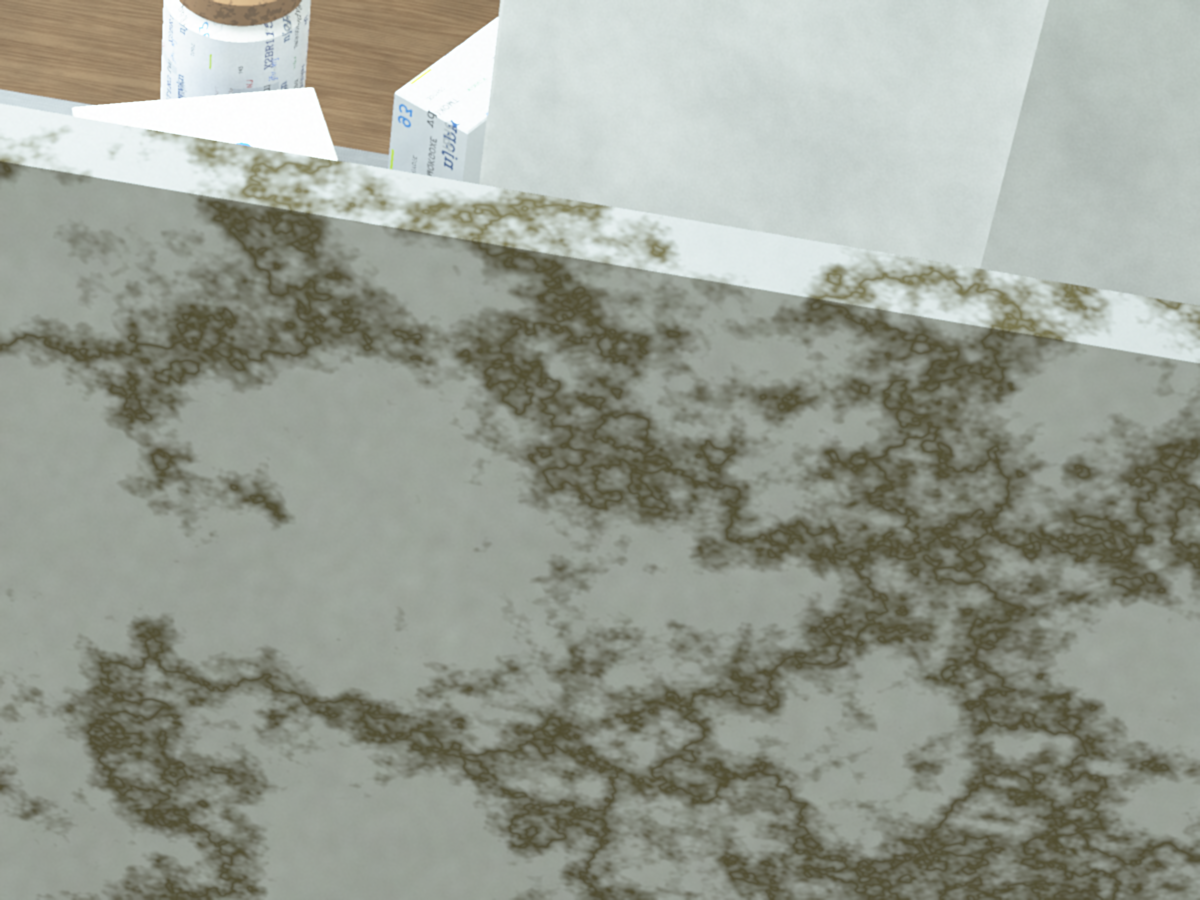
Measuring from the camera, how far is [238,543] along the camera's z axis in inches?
33.77

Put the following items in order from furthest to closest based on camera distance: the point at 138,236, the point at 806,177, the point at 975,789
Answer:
the point at 806,177, the point at 975,789, the point at 138,236

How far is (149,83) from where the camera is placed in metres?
2.645

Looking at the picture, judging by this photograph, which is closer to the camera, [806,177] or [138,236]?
[138,236]

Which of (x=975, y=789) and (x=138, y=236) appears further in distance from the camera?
(x=975, y=789)

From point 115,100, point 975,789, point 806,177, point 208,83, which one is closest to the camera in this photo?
point 975,789

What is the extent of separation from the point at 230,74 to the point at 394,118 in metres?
0.103

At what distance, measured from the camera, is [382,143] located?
2.625m

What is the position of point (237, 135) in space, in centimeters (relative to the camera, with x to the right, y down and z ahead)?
(-14.7, -12.7, 138.4)

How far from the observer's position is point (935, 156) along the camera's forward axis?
1.193 meters

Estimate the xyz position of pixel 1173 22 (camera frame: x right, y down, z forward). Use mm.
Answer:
(183, -137, 1093)

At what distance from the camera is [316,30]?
8.909 feet

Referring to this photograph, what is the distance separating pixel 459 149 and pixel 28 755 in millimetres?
566

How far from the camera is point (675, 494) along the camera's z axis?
82.7 cm

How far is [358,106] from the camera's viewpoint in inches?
104.48

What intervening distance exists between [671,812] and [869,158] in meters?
0.372

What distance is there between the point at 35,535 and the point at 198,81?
689 mm

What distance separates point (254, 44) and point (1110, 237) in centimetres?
49.2

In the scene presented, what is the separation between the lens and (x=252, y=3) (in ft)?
4.915

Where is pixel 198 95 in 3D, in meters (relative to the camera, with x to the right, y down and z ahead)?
(-0.180, -0.159, 1.533)

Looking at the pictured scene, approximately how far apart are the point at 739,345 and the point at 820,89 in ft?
1.423

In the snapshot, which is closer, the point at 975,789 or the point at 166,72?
the point at 975,789

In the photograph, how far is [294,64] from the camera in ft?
5.038
